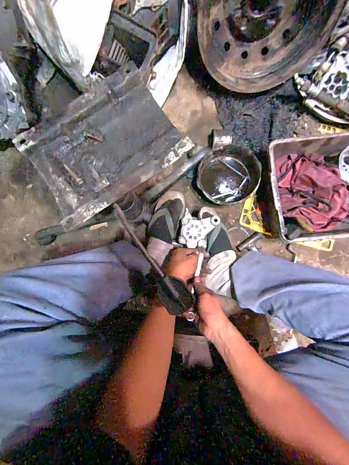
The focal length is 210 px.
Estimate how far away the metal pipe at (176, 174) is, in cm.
67.3
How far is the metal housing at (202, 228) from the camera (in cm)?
54.6
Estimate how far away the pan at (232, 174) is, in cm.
69.4
